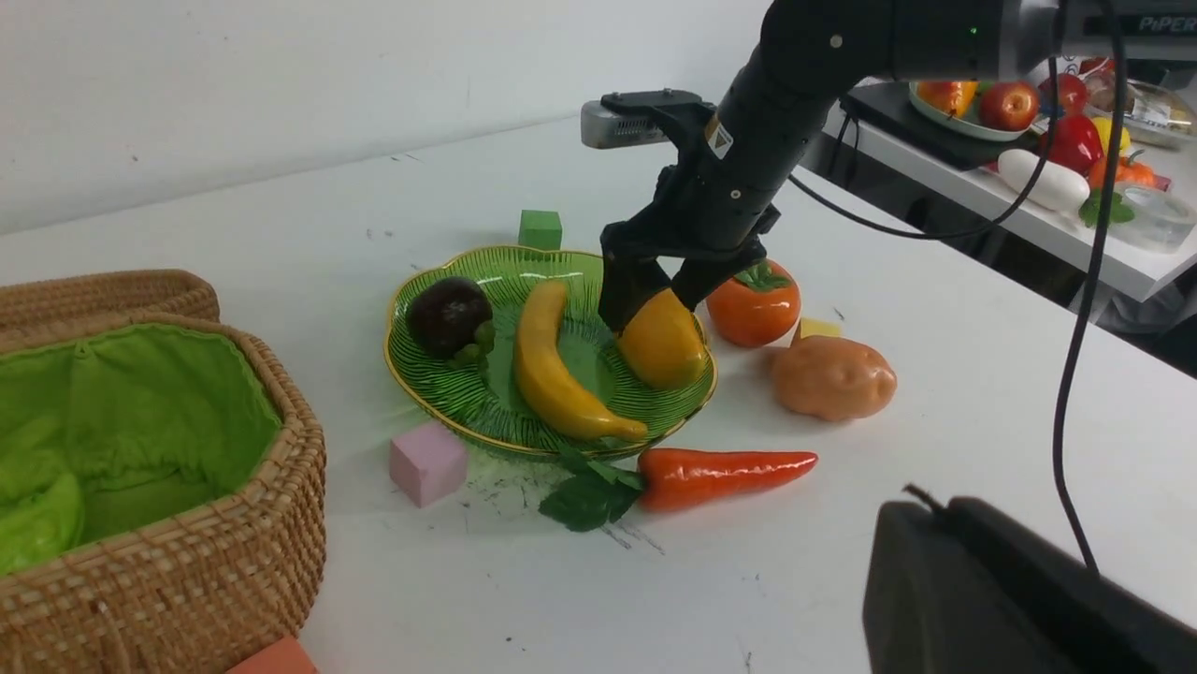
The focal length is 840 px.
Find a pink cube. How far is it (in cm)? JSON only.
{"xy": [430, 457], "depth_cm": 51.4}
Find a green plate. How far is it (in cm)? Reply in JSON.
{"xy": [468, 396], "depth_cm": 59.7}
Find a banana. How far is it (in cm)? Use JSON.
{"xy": [567, 405], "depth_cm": 56.8}
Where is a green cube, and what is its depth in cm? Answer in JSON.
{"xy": [538, 221], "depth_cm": 74.4}
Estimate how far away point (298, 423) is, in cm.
40.0
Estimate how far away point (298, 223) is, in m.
0.758
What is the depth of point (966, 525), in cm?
10.4
